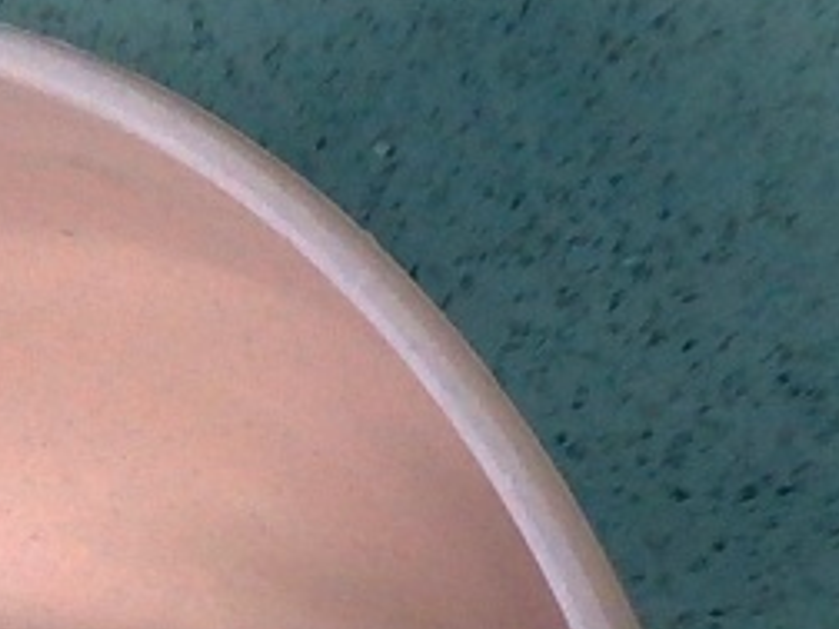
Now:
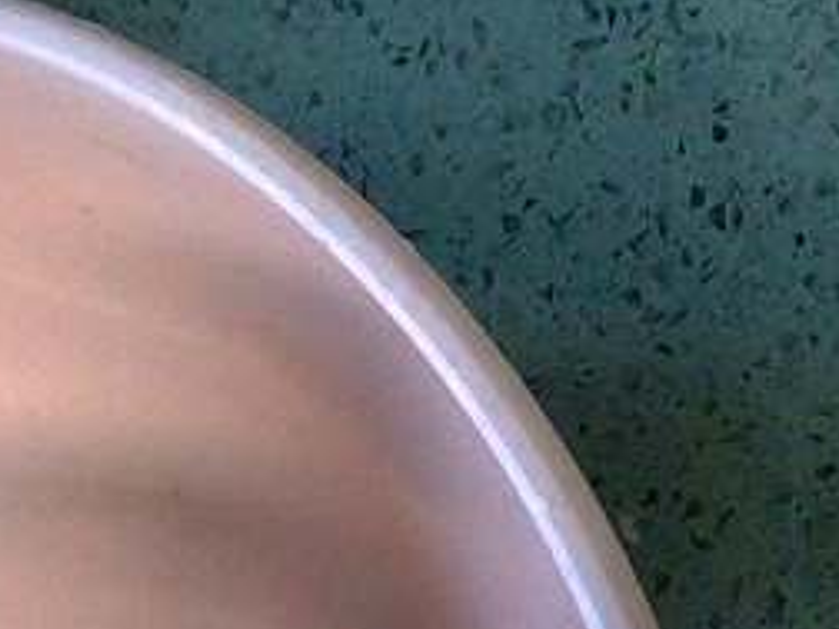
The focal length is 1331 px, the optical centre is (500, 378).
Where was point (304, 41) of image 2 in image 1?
hidden
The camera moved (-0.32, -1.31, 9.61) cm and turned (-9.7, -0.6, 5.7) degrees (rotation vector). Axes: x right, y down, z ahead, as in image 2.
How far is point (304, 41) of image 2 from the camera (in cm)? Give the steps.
Same point in image 1: hidden, so can't triangulate
Estimated depth ≈ 13.8 cm
